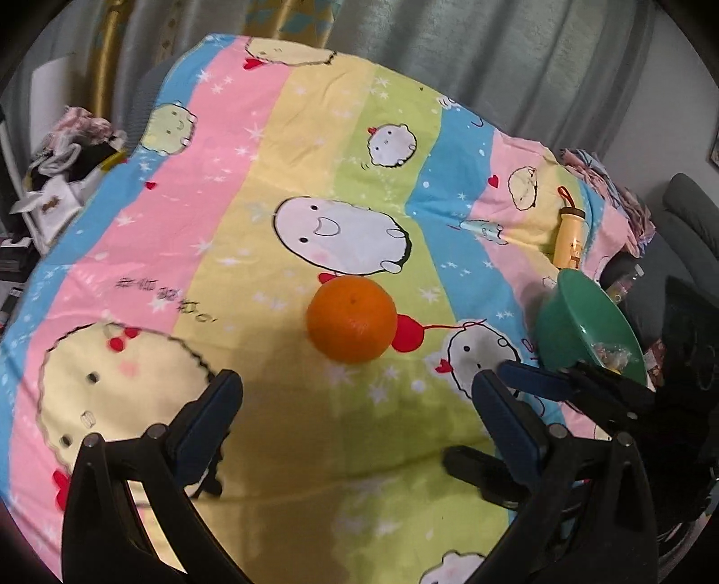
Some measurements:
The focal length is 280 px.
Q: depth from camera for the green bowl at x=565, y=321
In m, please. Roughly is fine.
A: 0.23
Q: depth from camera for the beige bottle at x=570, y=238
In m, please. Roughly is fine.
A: 0.46
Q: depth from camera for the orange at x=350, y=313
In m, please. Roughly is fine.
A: 0.18
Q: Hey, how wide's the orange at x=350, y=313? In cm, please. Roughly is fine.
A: 6
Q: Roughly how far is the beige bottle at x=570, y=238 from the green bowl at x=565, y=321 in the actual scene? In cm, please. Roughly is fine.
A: 36
